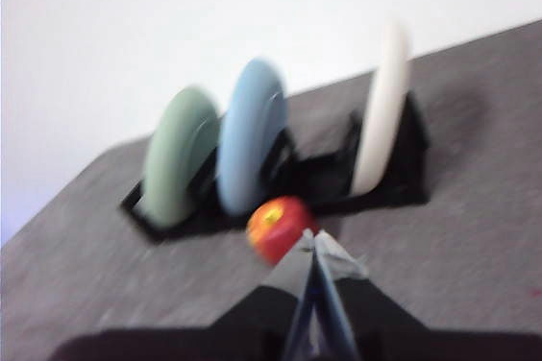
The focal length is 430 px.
The apple at pixel column 279, row 223 doesn't move. Which direction in the frame, up or down, does the blue plate at pixel column 255, row 119 have to travel to reach it? down
What lateral direction should the gripper take to retreat from the apple at pixel column 279, row 223? right
The gripper should line up with the blue plate at pixel column 255, row 119; which way should it move sideways? left
